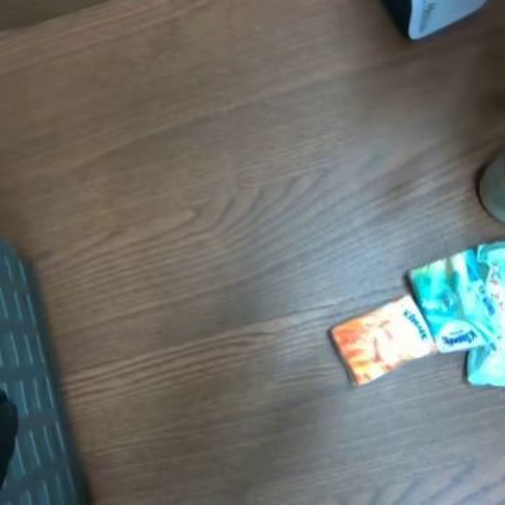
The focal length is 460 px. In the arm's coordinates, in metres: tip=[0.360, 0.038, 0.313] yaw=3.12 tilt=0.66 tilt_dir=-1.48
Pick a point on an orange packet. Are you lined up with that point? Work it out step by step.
Orange packet: pixel (382, 338)
Spot straight below the gripper: (285, 361)
Error right in the picture: about 0.080 m
Error up in the picture: about 0.020 m
Picture right, in the arm's axes = (cos(yaw), sin(yaw)) = (cos(3.12), sin(3.12)) = (-1.000, 0.022)
Picture up, in the arm's axes = (-sin(yaw), cos(yaw)) = (-0.022, -1.000)
Move = error right * picture right + error up * picture up = 0.080 * (-1.000, 0.022) + 0.020 * (-0.022, -1.000) = (-0.080, -0.018) m
Target = tip + move = (0.360, 0.038) + (-0.080, -0.018) = (0.280, 0.020) m
Distance to move = sqrt((-0.080)^2 + (-0.018)^2) = 0.082 m
Lined up (within 0.02 m)? 0.082 >= 0.02, so no
